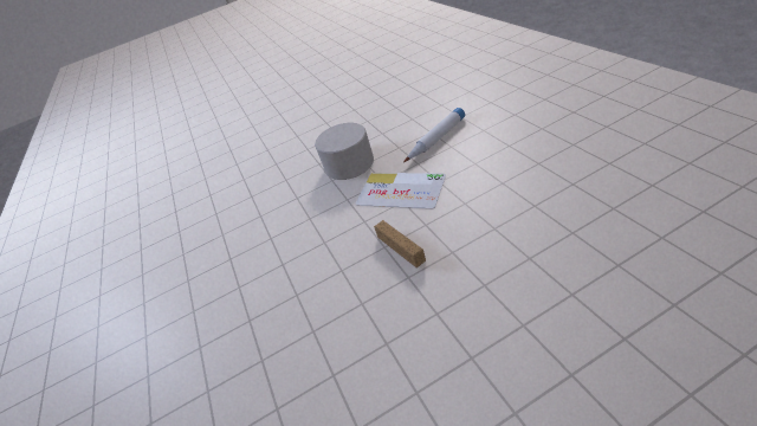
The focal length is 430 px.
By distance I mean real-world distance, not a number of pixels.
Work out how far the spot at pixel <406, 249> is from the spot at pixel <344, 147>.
0.155 m
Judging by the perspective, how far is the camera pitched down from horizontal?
40°
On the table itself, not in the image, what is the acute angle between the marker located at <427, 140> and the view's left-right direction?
47°
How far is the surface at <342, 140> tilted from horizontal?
0°
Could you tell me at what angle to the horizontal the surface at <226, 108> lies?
0°
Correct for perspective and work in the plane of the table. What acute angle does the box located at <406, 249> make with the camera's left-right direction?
53°
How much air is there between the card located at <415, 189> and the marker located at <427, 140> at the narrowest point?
0.012 m
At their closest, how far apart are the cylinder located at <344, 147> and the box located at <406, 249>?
0.102 m
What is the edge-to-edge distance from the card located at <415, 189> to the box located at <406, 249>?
0.034 m
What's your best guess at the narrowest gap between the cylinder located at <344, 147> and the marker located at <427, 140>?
0.041 m
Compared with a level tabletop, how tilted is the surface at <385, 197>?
0°
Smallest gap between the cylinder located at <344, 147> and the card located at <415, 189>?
0.009 m
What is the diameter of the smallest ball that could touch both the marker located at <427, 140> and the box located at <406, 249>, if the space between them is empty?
0.099 m
